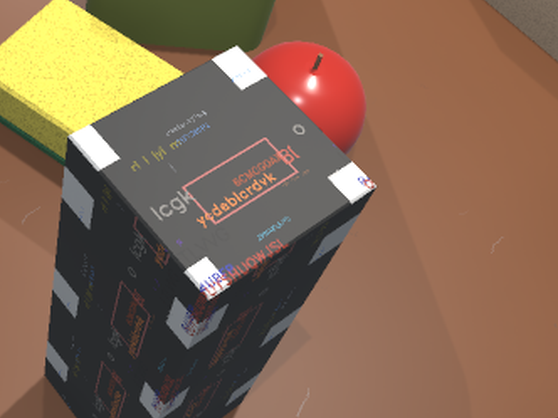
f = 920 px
What's the camera's distance to the spot at [68, 109]? Give it in cm. Return JSON.
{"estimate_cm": 47.5}

At what distance from the camera does the spot at [12, 224] appear? Give it in cm. Return JSON.
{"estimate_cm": 46.9}

The spot at [284, 272] from the spot at [68, 109], distance? Give it in cm. Return JSON.
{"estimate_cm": 22.4}

Quick sanity check: the spot at [447, 103] more than 130 centimetres out from the camera? Return JSON.
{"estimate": false}

